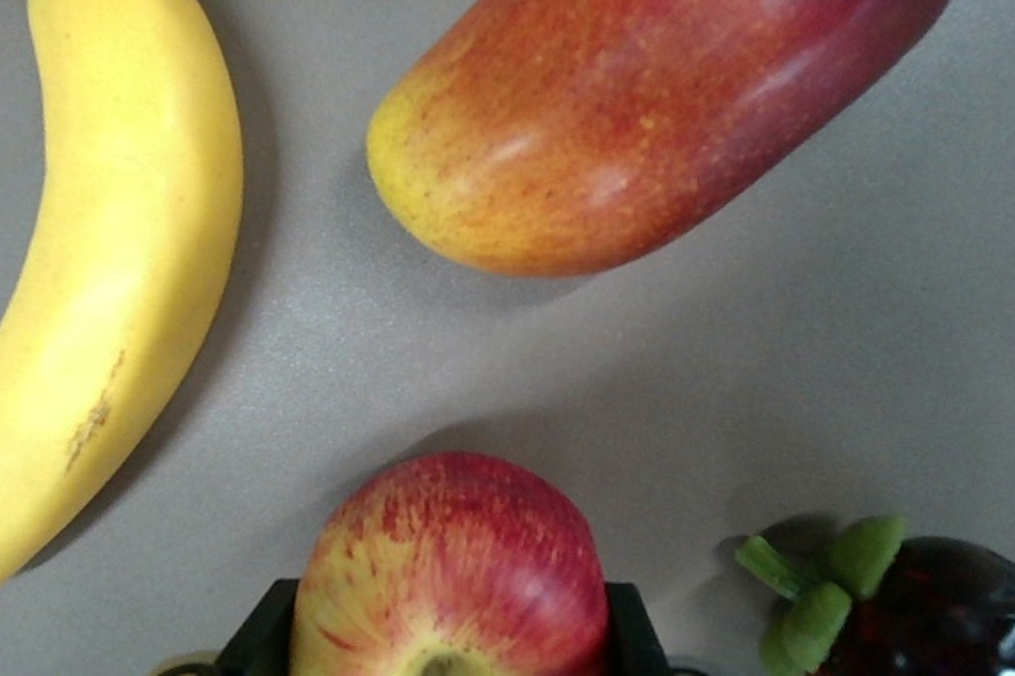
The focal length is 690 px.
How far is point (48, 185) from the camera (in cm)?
14.5
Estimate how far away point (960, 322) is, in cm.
17.4
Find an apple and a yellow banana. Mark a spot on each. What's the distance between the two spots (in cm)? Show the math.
Apple: pixel (453, 616), depth ≈ 12.7 cm
Yellow banana: pixel (110, 309), depth ≈ 14.5 cm
Difference in the image plane ≈ 9.4 cm
Depth difference = 14.5 - 12.7 = 1.8 cm
Total distance = √(difference in the image plane² + depth difference²) = √(9.4² + 1.8²) = 9.6 cm
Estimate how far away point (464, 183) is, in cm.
12.7
